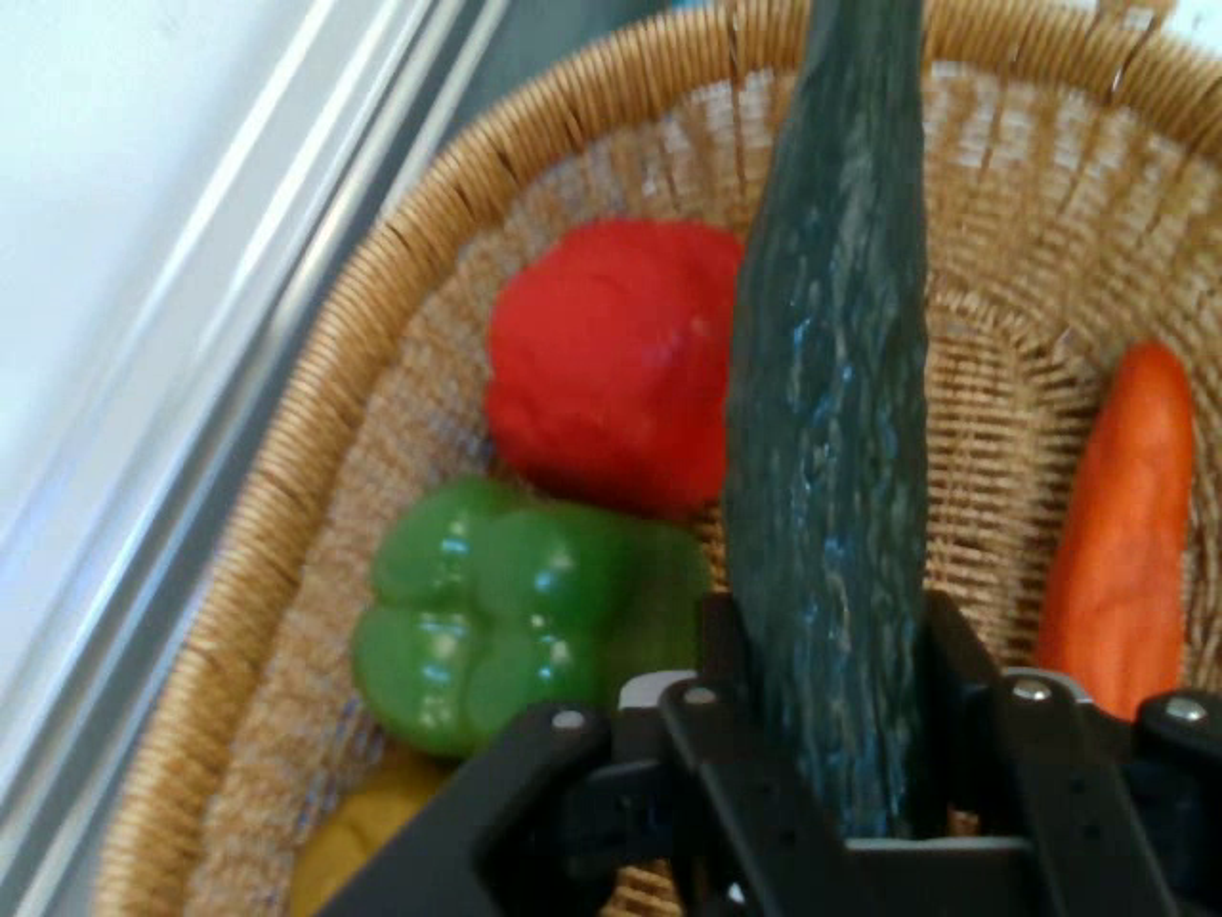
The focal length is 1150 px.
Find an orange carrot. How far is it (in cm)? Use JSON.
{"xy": [1114, 619], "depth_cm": 26.2}
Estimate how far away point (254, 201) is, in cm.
43.3
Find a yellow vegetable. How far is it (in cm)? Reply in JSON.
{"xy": [396, 791], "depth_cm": 25.7}
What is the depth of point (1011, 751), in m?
0.118
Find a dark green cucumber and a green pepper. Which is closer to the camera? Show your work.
Dark green cucumber: pixel (825, 486), depth: about 15.5 cm
Green pepper: pixel (516, 600), depth: about 24.1 cm
Depths: 15.5 < 24.1
Closer: dark green cucumber
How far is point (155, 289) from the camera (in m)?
0.427
